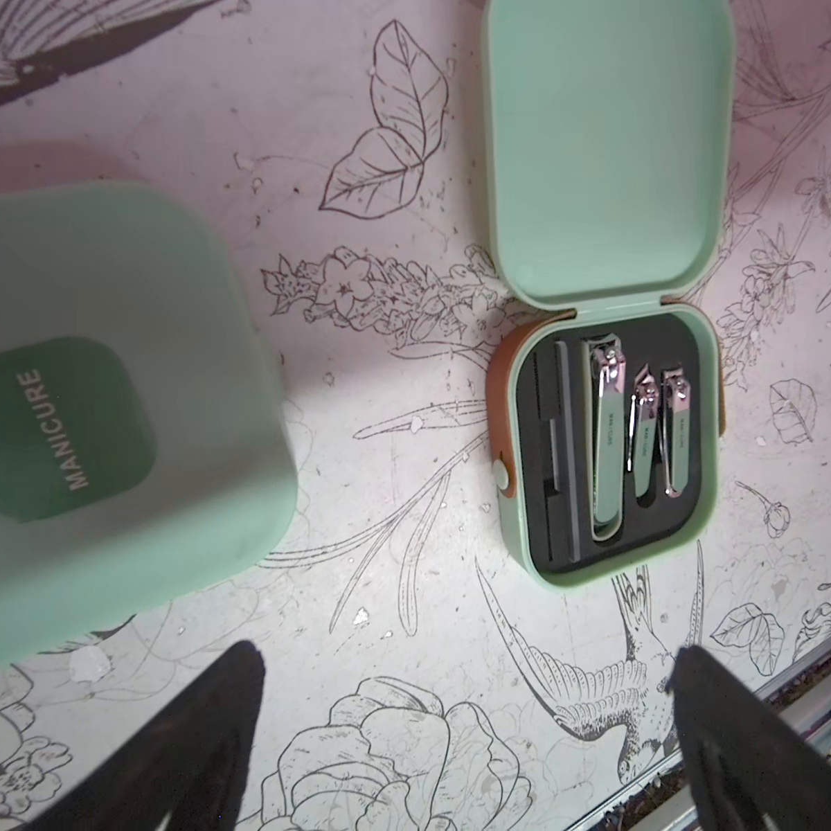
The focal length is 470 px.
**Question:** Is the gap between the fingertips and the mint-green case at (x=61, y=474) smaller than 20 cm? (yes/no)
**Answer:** Yes

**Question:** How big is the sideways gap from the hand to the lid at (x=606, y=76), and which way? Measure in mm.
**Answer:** Right by 56 mm

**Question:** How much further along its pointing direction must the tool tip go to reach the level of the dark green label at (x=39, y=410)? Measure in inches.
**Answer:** Roughly 1.7 in

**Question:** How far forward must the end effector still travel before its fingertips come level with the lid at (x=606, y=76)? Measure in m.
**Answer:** Roughly 0.168 m

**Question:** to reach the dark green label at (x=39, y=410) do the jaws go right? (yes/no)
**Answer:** No

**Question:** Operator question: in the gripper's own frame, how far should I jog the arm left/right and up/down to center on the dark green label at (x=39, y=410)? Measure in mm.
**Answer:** Left by 110 mm; up by 34 mm

